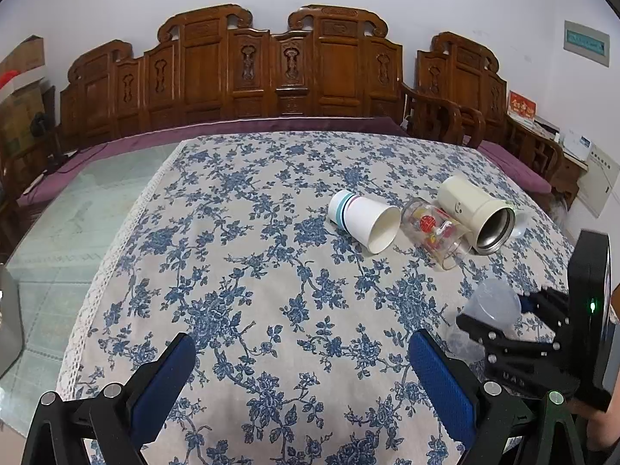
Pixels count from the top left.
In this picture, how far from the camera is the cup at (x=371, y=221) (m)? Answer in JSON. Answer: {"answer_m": 0.314}
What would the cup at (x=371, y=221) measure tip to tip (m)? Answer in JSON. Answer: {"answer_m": 0.102}
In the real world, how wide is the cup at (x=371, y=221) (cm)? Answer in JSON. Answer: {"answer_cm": 5.6}
